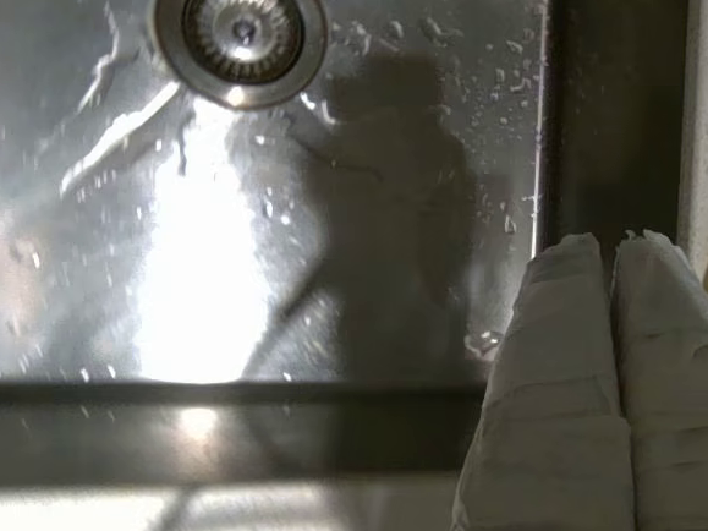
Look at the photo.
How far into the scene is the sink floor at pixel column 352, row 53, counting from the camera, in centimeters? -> 62.8
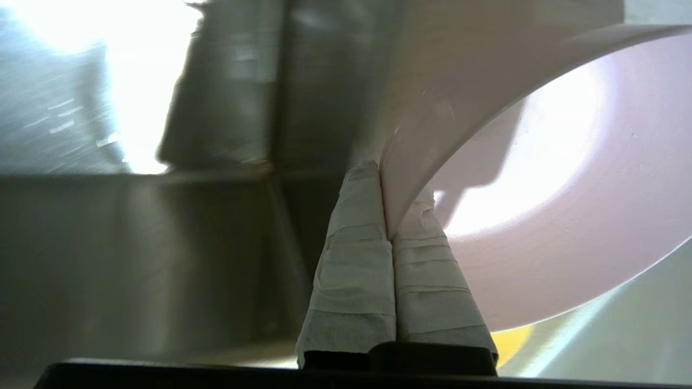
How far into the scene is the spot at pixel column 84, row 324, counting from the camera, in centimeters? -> 26.0
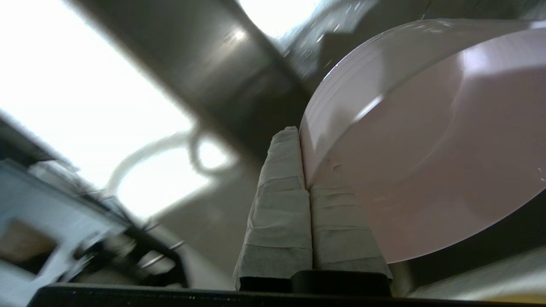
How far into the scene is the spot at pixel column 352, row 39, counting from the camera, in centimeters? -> 33.3
